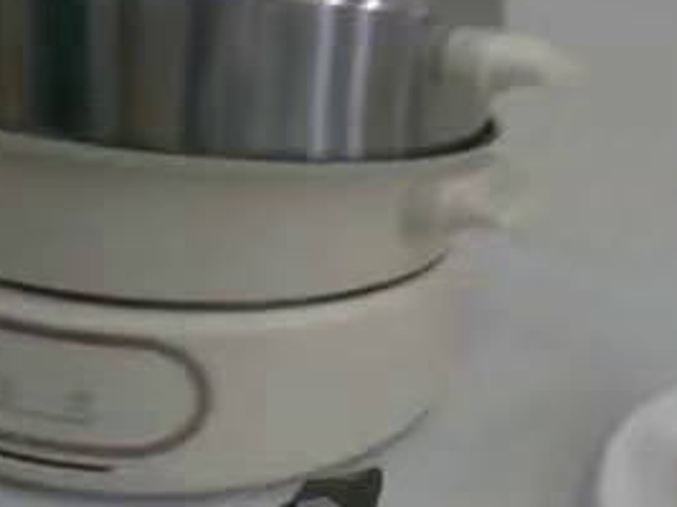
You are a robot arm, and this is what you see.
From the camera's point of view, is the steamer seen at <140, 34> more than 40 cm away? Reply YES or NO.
NO

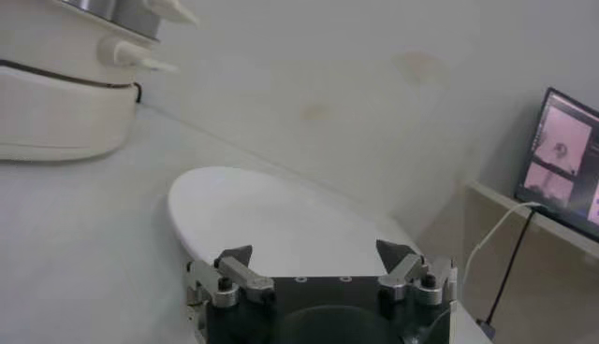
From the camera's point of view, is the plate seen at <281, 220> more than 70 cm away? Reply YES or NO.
NO

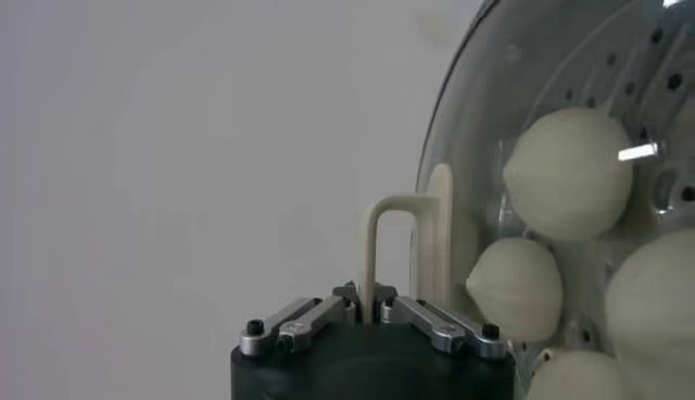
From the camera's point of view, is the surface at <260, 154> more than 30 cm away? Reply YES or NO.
YES

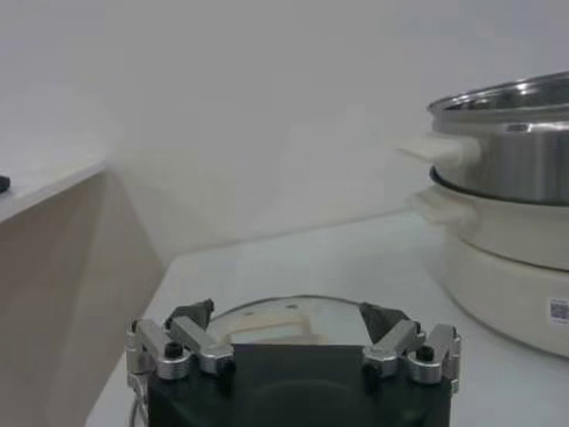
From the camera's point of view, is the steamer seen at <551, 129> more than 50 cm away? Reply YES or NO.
NO

